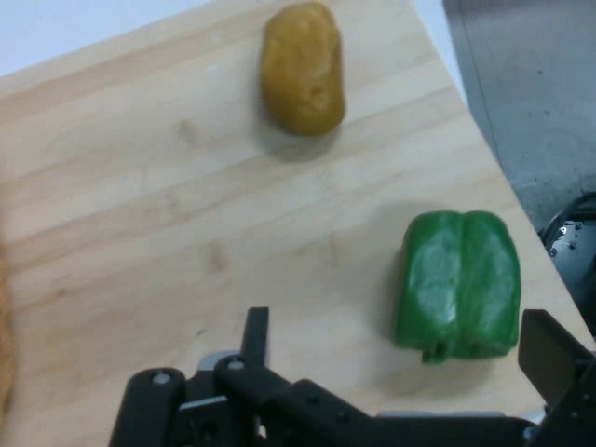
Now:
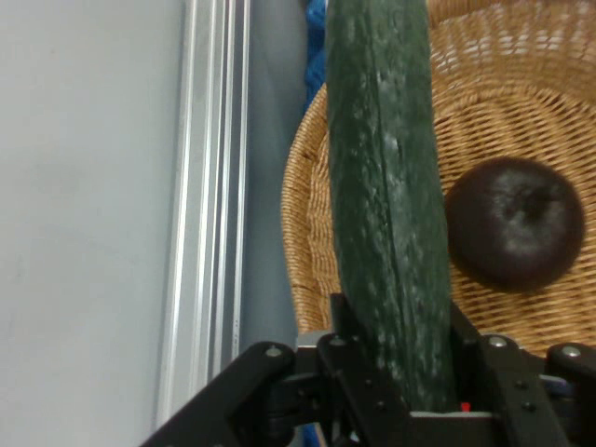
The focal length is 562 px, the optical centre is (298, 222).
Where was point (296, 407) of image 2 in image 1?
moved
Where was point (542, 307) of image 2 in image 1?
out of view
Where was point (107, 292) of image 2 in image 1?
out of view
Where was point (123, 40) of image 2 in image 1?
out of view
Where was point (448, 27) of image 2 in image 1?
out of view
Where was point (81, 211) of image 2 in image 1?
out of view
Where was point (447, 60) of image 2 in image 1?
out of view
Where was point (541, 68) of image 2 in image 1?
out of view
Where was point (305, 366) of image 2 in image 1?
moved
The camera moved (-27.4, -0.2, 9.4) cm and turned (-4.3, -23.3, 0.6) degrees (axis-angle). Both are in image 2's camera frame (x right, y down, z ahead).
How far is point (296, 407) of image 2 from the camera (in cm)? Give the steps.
In image 1: it moved, so can't triangulate
Estimated depth ≈ 13.2 cm
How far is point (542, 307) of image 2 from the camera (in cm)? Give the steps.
In image 1: out of view, so can't triangulate
Estimated depth ≈ 35.9 cm
